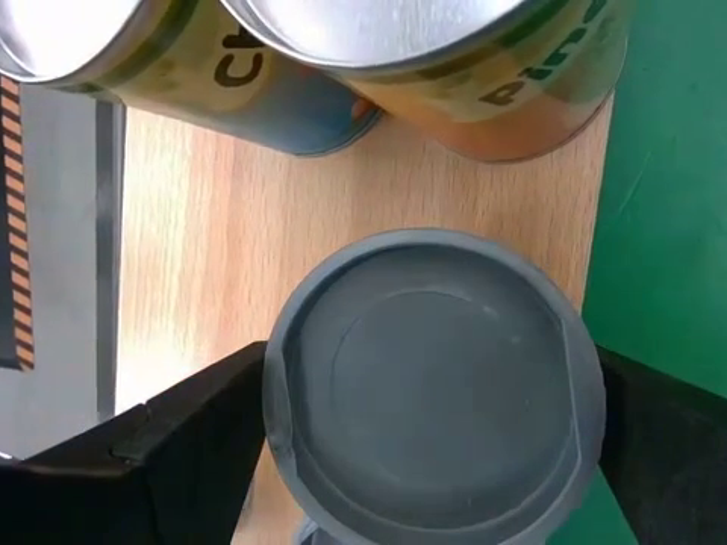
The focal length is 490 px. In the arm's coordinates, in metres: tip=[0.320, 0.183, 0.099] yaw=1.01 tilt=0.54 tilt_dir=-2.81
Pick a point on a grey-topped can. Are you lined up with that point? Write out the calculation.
Grey-topped can: pixel (433, 385)
Where the gripper would land: (425, 362)
Gap right in the image ≈ 0.006 m
Gap up in the image ≈ -0.002 m
Image right, in the arm's axes = (cos(yaw), sin(yaw)) = (cos(1.01), sin(1.01)) = (0.532, 0.847)
Image up, in the arm's axes = (-sin(yaw), cos(yaw)) = (-0.847, 0.532)
Move = gap right * image right + gap up * image up = 0.006 * (0.532, 0.847) + (-0.002) * (-0.847, 0.532) = (0.005, 0.004) m
Target = tip + move = (0.320, 0.183) + (0.005, 0.004) = (0.325, 0.187) m
Length of the move = sqrt(0.005^2 + 0.004^2) = 0.006 m
Lined up (within 0.02 m)? 0.006 < 0.02, so yes
